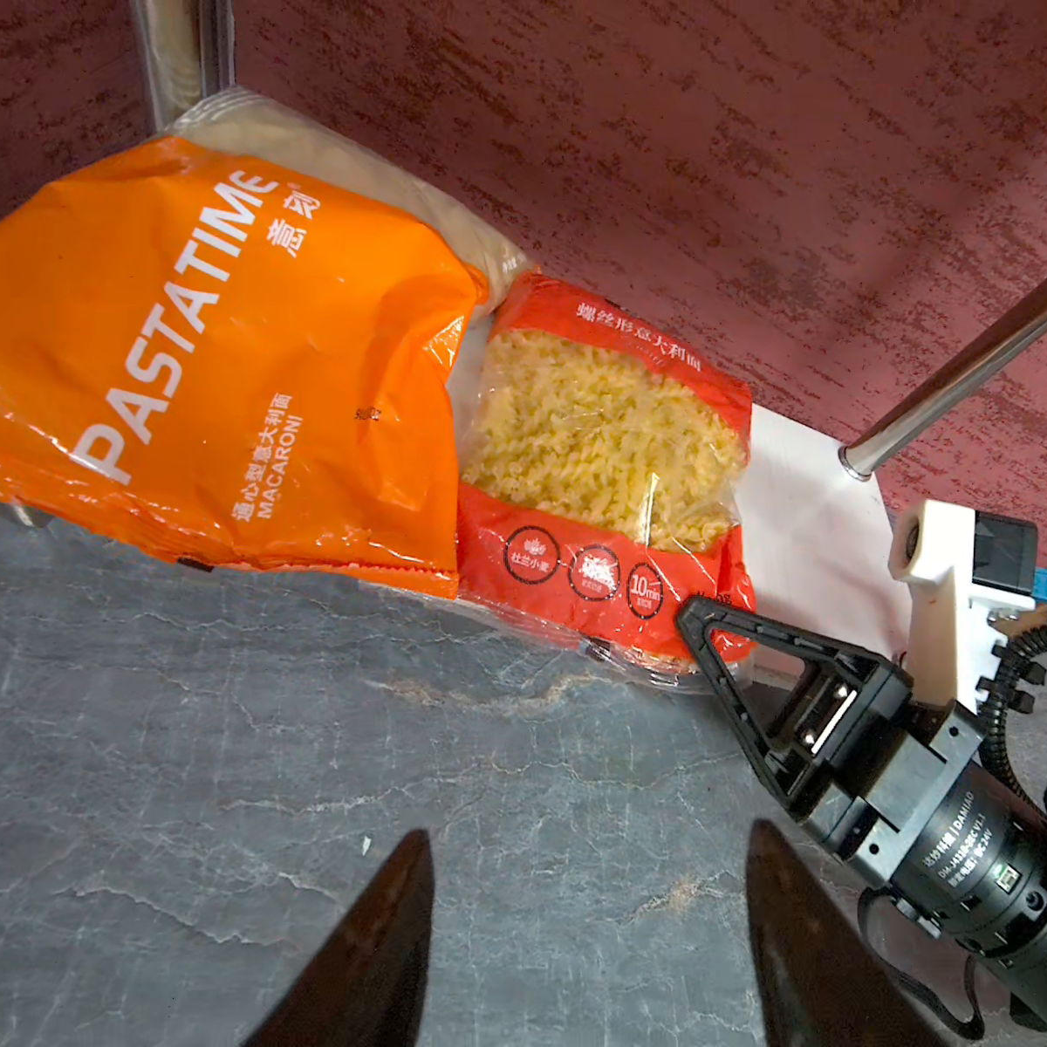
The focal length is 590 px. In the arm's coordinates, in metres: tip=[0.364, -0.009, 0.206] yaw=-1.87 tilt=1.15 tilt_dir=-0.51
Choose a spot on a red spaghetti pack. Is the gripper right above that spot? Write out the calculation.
Red spaghetti pack: at (605, 445)
Going straight down, the gripper lands at: (379, 941)
Offset right in the image ≈ 0.049 m
Offset up in the image ≈ 0.171 m
Image right, in the arm's axes = (cos(yaw), sin(yaw)) = (cos(-1.87), sin(-1.87)) = (-0.295, -0.956)
Image up, in the arm's axes = (-sin(yaw), cos(yaw)) = (0.956, -0.295)
Move = offset right · image right + offset up · image up = 0.049 · (-0.295, -0.956) + 0.171 · (0.956, -0.295) = (0.149, -0.097) m
Target = tip + move = (0.364, -0.009) + (0.149, -0.097) = (0.513, -0.106) m
Distance to move = √(0.149² + (-0.097)²) = 0.178 m
Lined up (within 0.02 m)? 0.178 ≥ 0.02, so no
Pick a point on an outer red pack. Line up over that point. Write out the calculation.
Outer red pack: at (541, 564)
Going straight down, the gripper lands at: (379, 941)
Offset right in the image ≈ 0.023 m
Offset up in the image ≈ 0.110 m
Image right, in the arm's axes = (cos(yaw), sin(yaw)) = (cos(-1.87), sin(-1.87)) = (-0.295, -0.956)
Image up, in the arm's axes = (-sin(yaw), cos(yaw)) = (0.956, -0.295)
Move = offset right · image right + offset up · image up = 0.023 · (-0.295, -0.956) + 0.110 · (0.956, -0.295) = (0.098, -0.054) m
Target = tip + move = (0.364, -0.009) + (0.098, -0.054) = (0.462, -0.063) m
Distance to move = √(0.098² + (-0.054)²) = 0.112 m
Lined up before moving (within 0.02 m)? 0.112 ≥ 0.02, so no
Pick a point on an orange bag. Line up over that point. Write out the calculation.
Orange bag: at (169, 365)
Going straight down, the gripper lands at: (379, 941)
Offset right in the image ≈ -0.115 m
Offset up in the image ≈ 0.143 m
Image right, in the arm's axes = (cos(yaw), sin(yaw)) = (cos(-1.87), sin(-1.87)) = (-0.295, -0.956)
Image up, in the arm's axes = (-sin(yaw), cos(yaw)) = (0.956, -0.295)
Move = offset right · image right + offset up · image up = -0.115 · (-0.295, -0.956) + 0.143 · (0.956, -0.295) = (0.171, 0.068) m
Target = tip + move = (0.364, -0.009) + (0.171, 0.068) = (0.535, 0.059) m
Distance to move = √(0.171² + 0.068²) = 0.184 m
Lined up before moving (within 0.02 m)? 0.184 ≥ 0.02, so no
